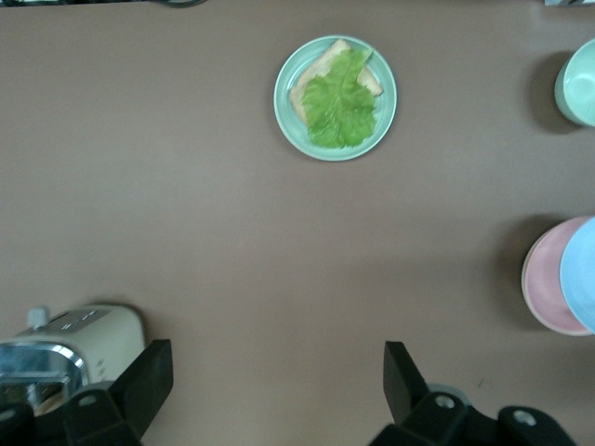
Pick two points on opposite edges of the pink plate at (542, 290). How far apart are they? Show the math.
Actual size ≈ 17.4 cm
Edges: (556, 226), (557, 331)
Size in pixels = √((557 - 556)² + (331 - 226)²) = 105 px
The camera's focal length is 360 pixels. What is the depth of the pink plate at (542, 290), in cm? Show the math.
Depth = focal length × actual size / size in pixels = 360 × 17.4 / 105 = 59.7 cm
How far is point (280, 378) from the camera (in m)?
0.654
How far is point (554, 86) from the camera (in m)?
0.591
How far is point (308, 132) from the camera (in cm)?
59.9
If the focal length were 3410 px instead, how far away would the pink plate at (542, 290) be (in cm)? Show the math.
Depth = focal length × actual size / size in pixels = 3410 × 17.4 / 105 = 565.1 cm
